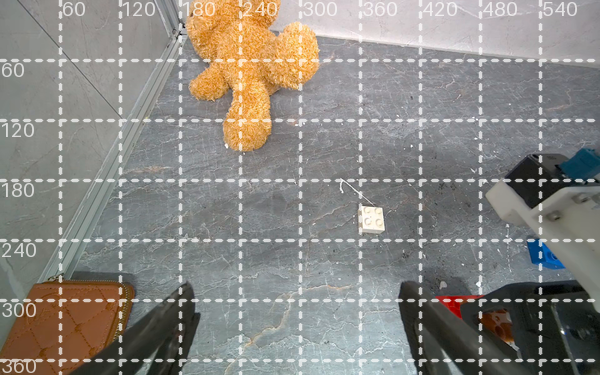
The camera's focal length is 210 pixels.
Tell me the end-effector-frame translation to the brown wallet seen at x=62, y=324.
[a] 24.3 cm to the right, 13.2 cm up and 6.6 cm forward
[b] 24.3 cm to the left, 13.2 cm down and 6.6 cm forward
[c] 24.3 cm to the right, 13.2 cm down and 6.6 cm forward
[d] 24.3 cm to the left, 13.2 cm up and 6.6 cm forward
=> [b] 24.3 cm to the left, 13.2 cm down and 6.6 cm forward
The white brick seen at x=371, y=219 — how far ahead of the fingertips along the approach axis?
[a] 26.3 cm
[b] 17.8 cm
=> [b] 17.8 cm
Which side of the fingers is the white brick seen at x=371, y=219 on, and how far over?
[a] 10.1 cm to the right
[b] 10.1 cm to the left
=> [a] 10.1 cm to the right
